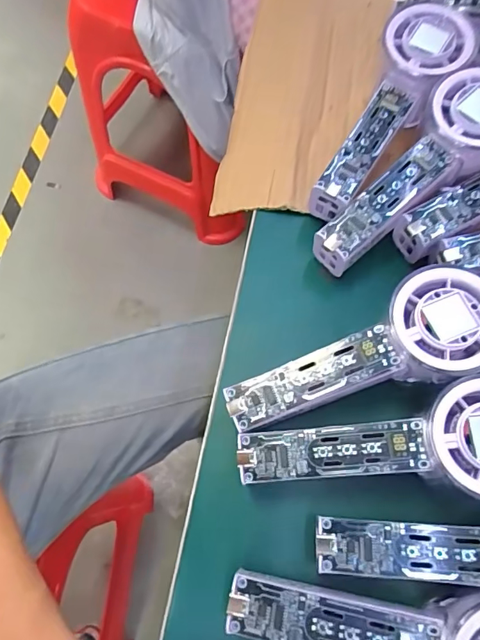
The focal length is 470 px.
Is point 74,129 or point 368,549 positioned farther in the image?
point 74,129

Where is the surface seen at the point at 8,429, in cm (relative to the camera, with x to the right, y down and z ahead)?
(-21.0, 9.9, 42.0)

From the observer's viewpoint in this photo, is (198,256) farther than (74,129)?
No

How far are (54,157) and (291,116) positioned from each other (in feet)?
3.919

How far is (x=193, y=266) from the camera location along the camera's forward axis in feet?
3.810

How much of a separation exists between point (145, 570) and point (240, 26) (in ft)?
3.139

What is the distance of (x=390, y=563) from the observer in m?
0.219

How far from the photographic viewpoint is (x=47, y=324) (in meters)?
1.090

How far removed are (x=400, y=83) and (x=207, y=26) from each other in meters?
0.838

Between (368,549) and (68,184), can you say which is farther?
(68,184)

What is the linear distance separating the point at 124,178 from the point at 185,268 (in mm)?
265

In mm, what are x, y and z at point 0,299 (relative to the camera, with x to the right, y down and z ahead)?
(-581, -49, 1133)

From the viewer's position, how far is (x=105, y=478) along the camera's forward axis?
1.534ft

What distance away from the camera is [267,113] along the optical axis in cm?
37.1

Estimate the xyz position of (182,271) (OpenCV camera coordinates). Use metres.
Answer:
(-0.142, -0.119, 1.161)

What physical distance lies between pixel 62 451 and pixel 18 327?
0.739m

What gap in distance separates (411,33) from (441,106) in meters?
0.059

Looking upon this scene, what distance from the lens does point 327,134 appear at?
347 millimetres

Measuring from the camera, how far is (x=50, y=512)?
0.449m

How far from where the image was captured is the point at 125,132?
1.486 metres

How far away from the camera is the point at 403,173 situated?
28.9 centimetres

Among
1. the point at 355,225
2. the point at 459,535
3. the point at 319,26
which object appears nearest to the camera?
the point at 459,535

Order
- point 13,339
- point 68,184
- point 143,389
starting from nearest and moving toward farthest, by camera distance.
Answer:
point 143,389
point 13,339
point 68,184
